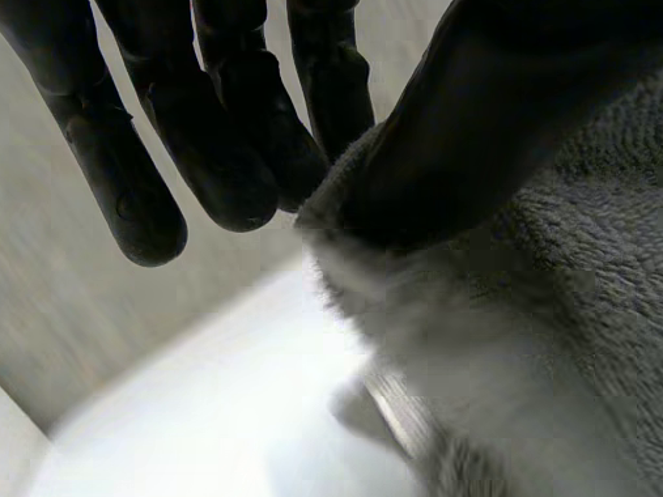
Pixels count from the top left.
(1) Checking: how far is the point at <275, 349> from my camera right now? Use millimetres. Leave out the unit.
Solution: 524
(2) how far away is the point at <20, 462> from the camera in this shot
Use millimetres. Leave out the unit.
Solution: 566
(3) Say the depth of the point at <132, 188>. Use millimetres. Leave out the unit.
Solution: 113
